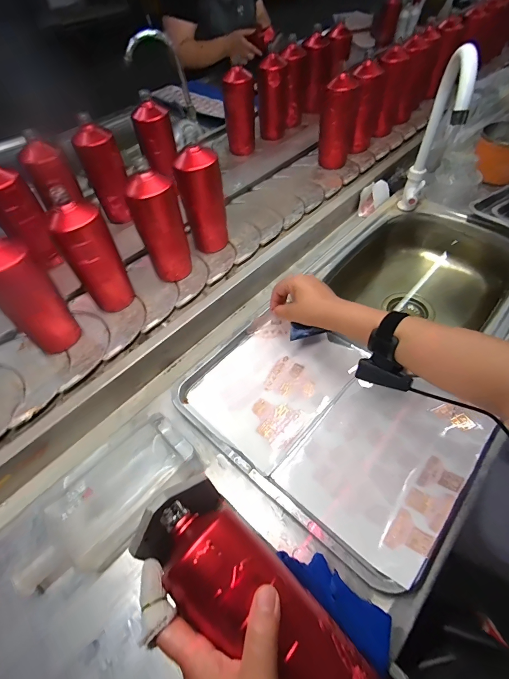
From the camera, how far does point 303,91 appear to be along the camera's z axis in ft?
3.376

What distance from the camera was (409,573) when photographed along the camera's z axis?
34.4 centimetres

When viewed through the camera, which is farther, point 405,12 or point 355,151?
point 405,12

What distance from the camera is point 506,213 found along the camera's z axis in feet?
2.347

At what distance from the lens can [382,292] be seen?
82.3 cm

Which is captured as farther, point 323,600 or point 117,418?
point 117,418

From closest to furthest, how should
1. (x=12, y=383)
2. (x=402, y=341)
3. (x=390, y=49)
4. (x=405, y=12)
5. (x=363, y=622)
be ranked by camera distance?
(x=363, y=622), (x=402, y=341), (x=12, y=383), (x=390, y=49), (x=405, y=12)

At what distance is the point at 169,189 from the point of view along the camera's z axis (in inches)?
21.50

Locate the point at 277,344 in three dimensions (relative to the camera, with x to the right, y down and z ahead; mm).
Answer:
(38, 9, 563)

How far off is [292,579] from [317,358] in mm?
313

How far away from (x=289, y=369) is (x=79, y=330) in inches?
14.46

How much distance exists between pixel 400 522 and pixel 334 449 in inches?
4.27

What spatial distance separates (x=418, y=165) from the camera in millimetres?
703

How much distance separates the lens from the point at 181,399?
502 mm

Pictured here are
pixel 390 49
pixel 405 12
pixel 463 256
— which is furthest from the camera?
pixel 405 12

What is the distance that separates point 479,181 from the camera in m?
0.760

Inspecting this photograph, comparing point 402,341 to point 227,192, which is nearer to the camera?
point 402,341

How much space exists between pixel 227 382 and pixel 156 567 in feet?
0.911

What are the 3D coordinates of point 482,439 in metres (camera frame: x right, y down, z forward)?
(0.295, 0.129, 0.432)

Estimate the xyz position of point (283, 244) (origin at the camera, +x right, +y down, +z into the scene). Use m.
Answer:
(0.059, -0.196, 0.693)

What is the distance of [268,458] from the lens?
1.466 feet

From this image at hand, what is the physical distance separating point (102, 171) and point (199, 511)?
67.7 centimetres

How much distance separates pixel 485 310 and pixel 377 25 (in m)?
1.574
